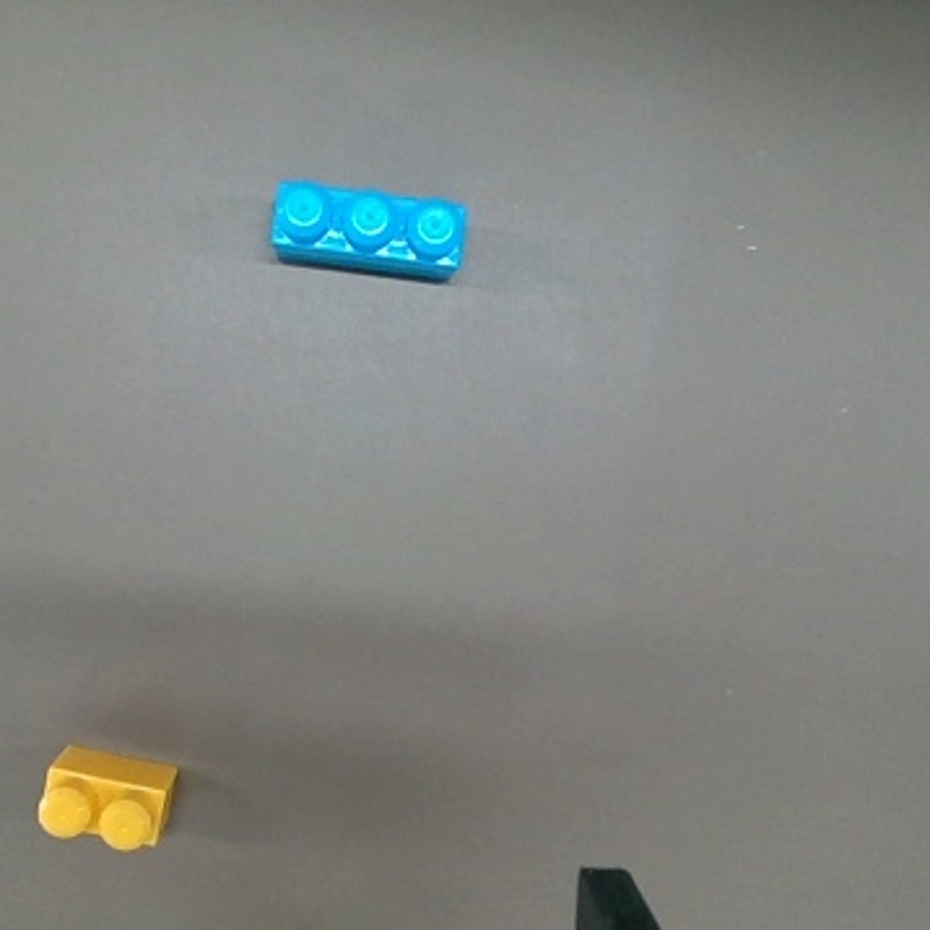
For a person standing opposite the camera and facing it, which side of the blue three-stud brick at [349, 227] is the yellow block at [107, 796] on from their point of view, right or left?
Right
Sweeping a vertical line from the image's left edge toward its right, would it reach the blue three-stud brick at [349, 227] before the yellow block at [107, 796]?
No
Going from the bottom of the image toward the top, which do you get to later: the blue three-stud brick at [349, 227] or the yellow block at [107, 796]?
The blue three-stud brick
